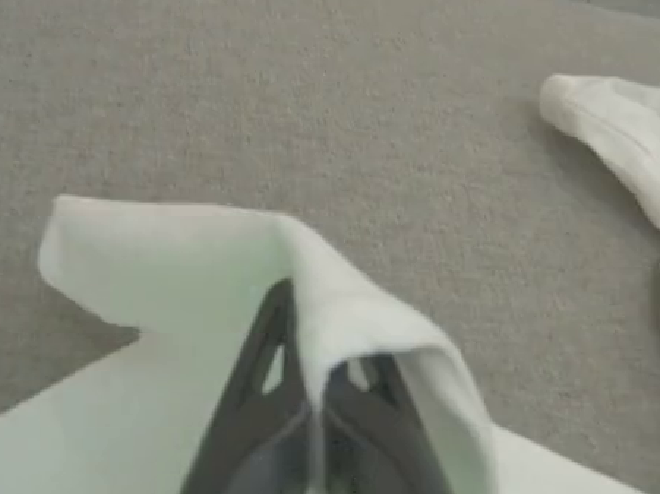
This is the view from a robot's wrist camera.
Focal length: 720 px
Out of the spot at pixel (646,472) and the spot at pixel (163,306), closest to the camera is the spot at pixel (163,306).
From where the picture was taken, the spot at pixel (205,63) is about twenty-six centimetres away.
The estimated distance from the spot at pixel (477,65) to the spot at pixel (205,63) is twelve centimetres.
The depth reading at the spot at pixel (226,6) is twenty-eight centimetres.
